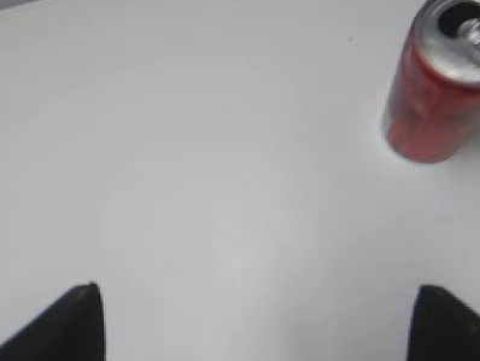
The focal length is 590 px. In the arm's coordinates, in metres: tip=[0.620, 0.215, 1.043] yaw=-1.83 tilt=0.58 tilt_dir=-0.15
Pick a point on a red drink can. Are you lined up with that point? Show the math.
Red drink can: pixel (455, 70)
Going straight down, the gripper lands at: (278, 315)
Gap right in the picture ≈ 0.082 m
Gap up in the picture ≈ 0.111 m
Picture right, in the arm's axes = (cos(yaw), sin(yaw)) = (cos(-1.83), sin(-1.83)) = (-0.256, -0.967)
Picture up, in the arm's axes = (-sin(yaw), cos(yaw)) = (0.967, -0.256)
Move = gap right × picture right + gap up × picture up = 0.082 × (-0.256, -0.967) + 0.111 × (0.967, -0.256) = (0.086, -0.108) m
Goal = tip + move = (0.620, 0.215) + (0.086, -0.108) = (0.706, 0.107) m
Length of the move = √(0.086² + (-0.108)²) = 0.138 m
Lined up (within 0.02 m)? 0.138 ≥ 0.02, so no
